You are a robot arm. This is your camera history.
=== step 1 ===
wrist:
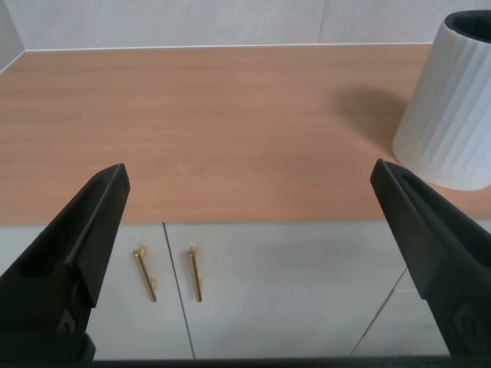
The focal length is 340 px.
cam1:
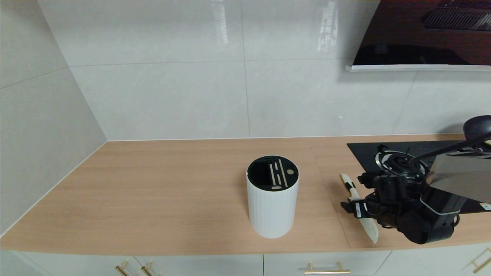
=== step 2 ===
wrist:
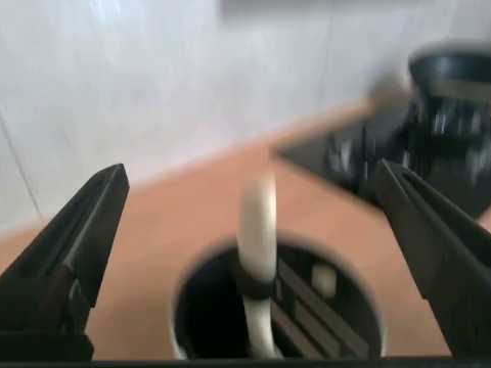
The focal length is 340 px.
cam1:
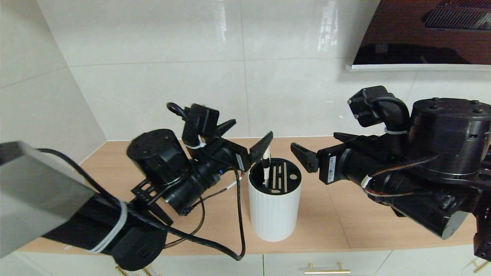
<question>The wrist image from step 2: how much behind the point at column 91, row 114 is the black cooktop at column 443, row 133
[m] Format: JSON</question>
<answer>{"estimate_m": 0.246}</answer>
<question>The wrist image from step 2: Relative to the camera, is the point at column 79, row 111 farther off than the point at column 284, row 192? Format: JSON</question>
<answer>{"estimate": false}</answer>
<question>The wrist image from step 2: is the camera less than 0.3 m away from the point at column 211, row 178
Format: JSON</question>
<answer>{"estimate": false}</answer>
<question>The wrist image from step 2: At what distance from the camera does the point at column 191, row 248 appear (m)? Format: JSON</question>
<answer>{"estimate_m": 0.559}</answer>
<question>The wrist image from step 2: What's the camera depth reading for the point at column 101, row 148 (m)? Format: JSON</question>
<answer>{"estimate_m": 0.639}</answer>
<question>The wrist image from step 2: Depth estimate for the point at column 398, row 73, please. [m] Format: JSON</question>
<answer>{"estimate_m": 1.214}</answer>
